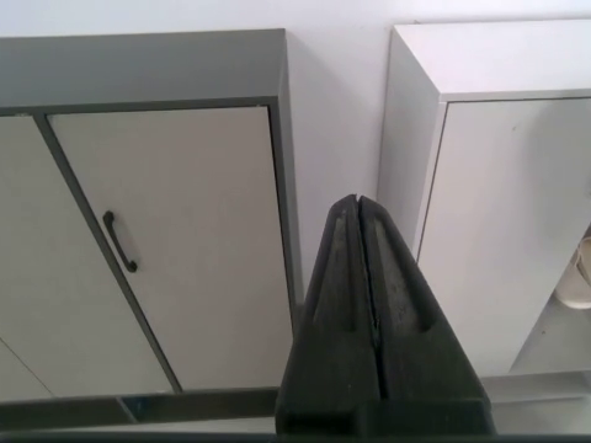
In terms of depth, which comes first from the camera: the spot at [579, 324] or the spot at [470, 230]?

the spot at [470, 230]

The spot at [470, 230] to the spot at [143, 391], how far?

about 69.1 cm

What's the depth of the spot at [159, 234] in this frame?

about 54.2 cm

